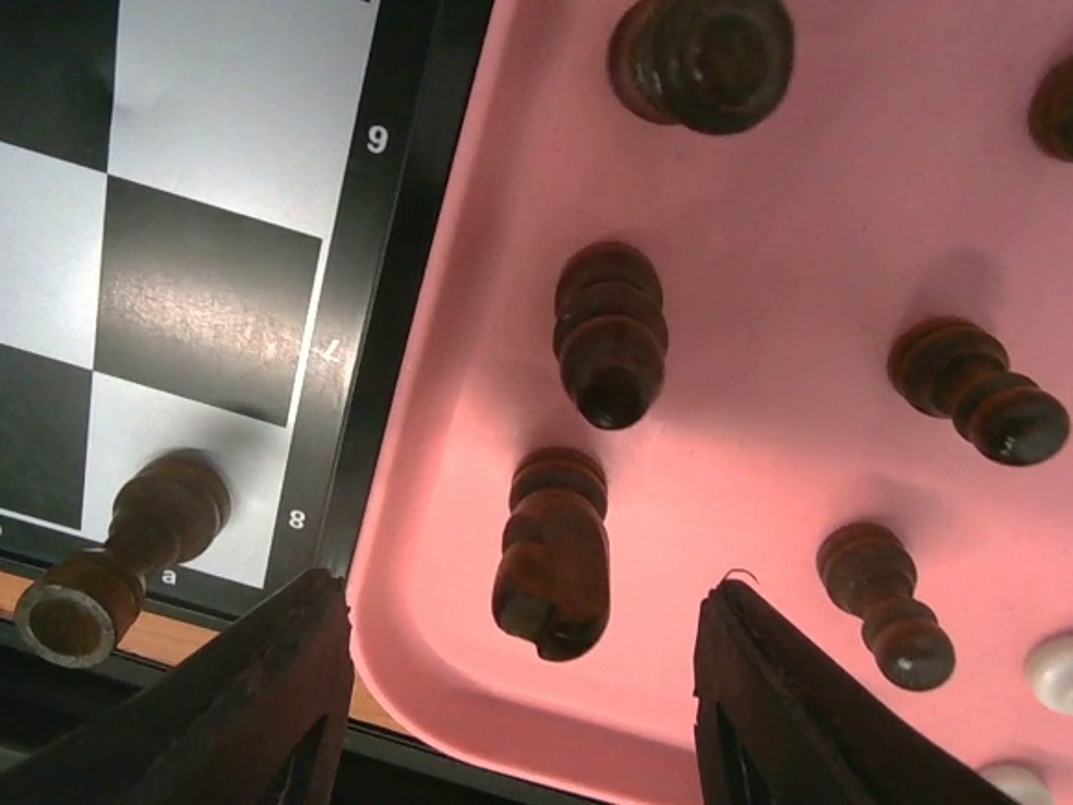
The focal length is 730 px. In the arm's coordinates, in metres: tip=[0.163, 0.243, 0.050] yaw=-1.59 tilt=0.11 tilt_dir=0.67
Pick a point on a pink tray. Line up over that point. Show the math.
Pink tray: at (892, 200)
Where the gripper would land: (531, 606)
Gap right in the image ~ 0.051 m
Gap up in the image ~ 0.050 m
Image right, in the arm's axes = (cos(yaw), sin(yaw)) = (cos(-1.59), sin(-1.59)) = (-0.019, -1.000)
Image up, in the arm's axes = (-sin(yaw), cos(yaw)) = (1.000, -0.019)
Move = gap right * image right + gap up * image up = 0.051 * (-0.019, -1.000) + 0.050 * (1.000, -0.019) = (0.049, -0.052) m
Goal = tip + move = (0.163, 0.243) + (0.049, -0.052) = (0.212, 0.191) m
Length of the move = sqrt(0.049**2 + (-0.052)**2) = 0.071 m
Lined up before moving (within 0.02 m)? 0.071 >= 0.02, so no
